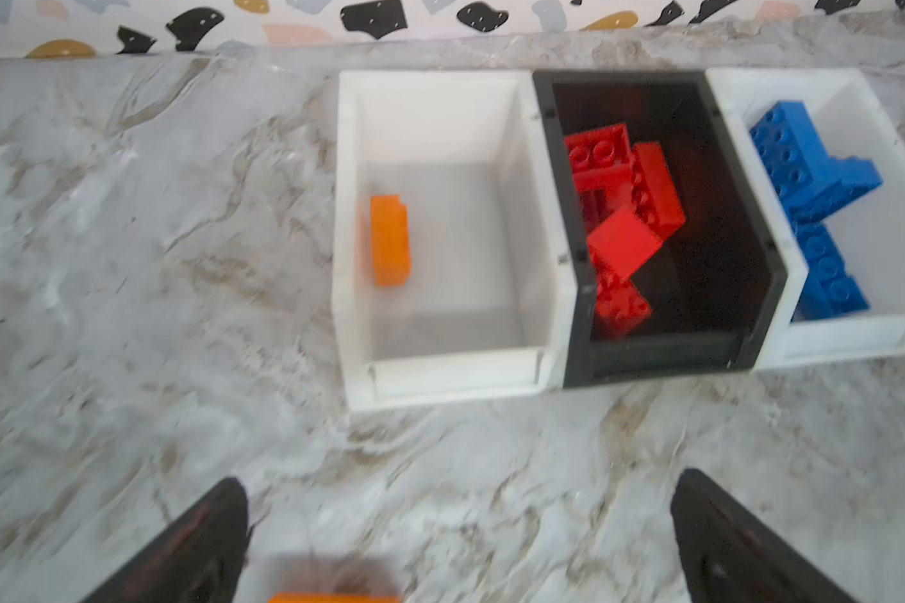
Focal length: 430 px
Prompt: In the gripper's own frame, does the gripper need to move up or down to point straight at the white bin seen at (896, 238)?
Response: Down.

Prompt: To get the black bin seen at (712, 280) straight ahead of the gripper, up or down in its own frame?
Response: Down.

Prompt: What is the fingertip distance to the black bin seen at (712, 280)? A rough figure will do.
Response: 25 centimetres.

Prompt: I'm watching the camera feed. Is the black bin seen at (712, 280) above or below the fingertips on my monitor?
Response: Above.

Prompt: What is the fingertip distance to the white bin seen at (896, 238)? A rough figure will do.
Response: 35 centimetres.

